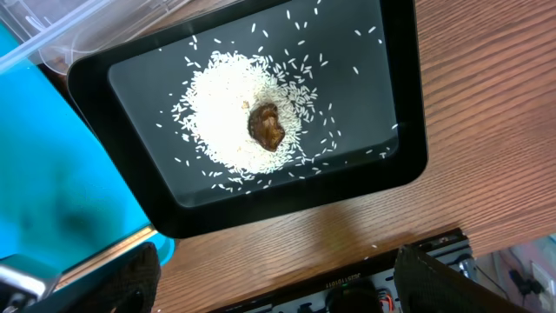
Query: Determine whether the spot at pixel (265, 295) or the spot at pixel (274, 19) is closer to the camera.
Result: spot at pixel (274, 19)
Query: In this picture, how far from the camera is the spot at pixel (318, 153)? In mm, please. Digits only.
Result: 293
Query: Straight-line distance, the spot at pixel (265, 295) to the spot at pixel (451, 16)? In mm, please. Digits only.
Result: 367
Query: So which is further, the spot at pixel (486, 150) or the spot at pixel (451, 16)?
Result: spot at pixel (486, 150)
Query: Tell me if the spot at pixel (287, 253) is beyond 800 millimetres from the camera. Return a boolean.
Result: false
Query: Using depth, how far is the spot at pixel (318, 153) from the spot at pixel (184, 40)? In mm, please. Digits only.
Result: 165
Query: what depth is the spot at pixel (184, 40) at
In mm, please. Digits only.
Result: 246
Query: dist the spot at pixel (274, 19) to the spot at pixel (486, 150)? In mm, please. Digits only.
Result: 254
